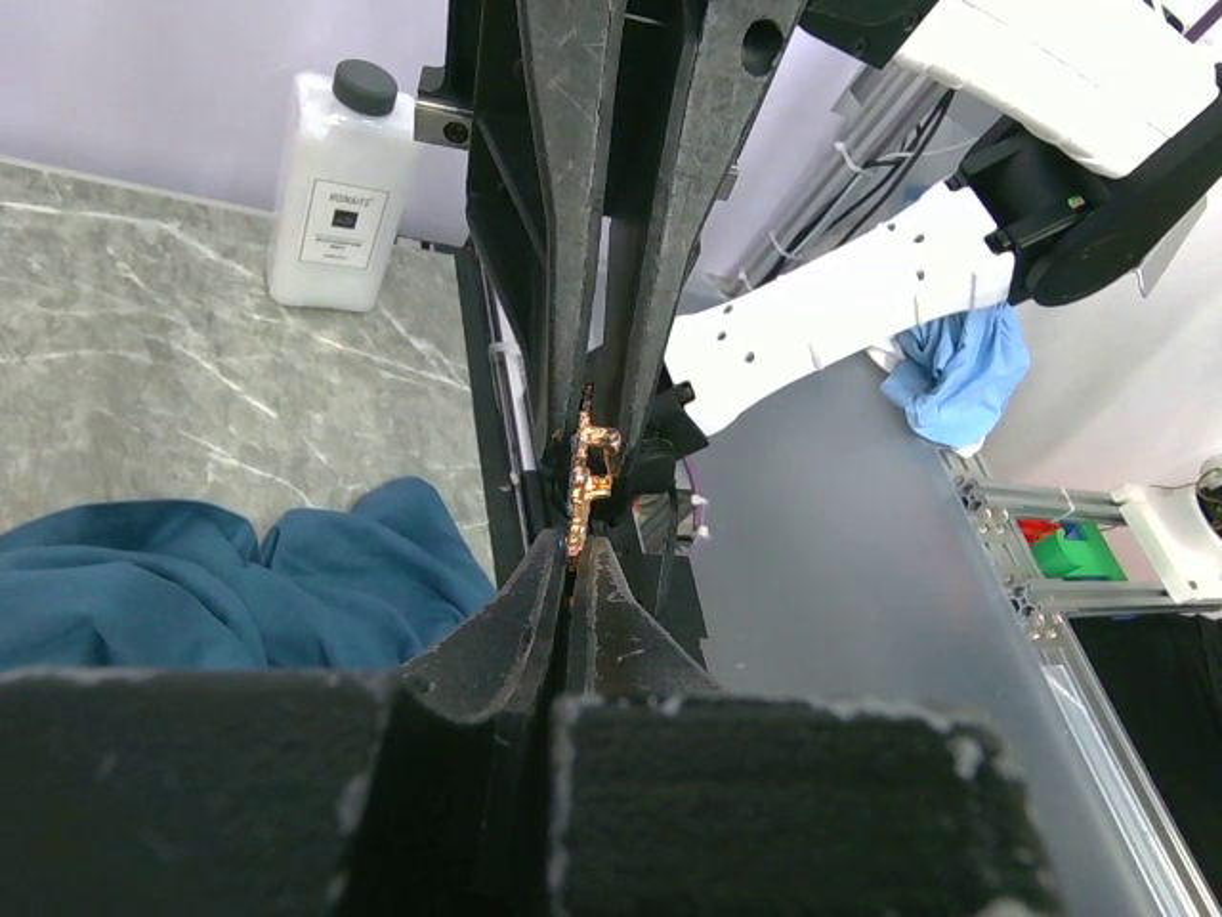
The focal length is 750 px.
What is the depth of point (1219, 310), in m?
1.30
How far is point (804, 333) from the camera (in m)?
0.43
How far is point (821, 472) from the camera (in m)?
0.71
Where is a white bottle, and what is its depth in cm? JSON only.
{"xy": [350, 151], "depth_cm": 44.7}
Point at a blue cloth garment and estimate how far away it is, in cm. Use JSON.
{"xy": [965, 363], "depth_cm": 77.7}
